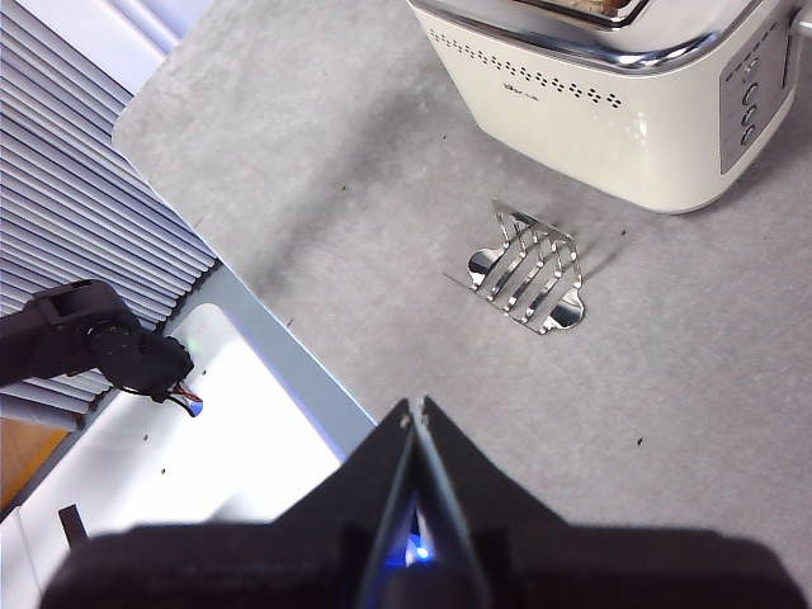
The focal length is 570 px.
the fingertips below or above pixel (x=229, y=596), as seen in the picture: above
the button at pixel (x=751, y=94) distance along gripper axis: 0.262 m
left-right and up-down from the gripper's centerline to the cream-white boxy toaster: 0.131 m right and 0.061 m up
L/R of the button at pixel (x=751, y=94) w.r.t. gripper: right
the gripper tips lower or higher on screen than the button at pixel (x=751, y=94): lower
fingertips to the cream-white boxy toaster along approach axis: 0.237 m
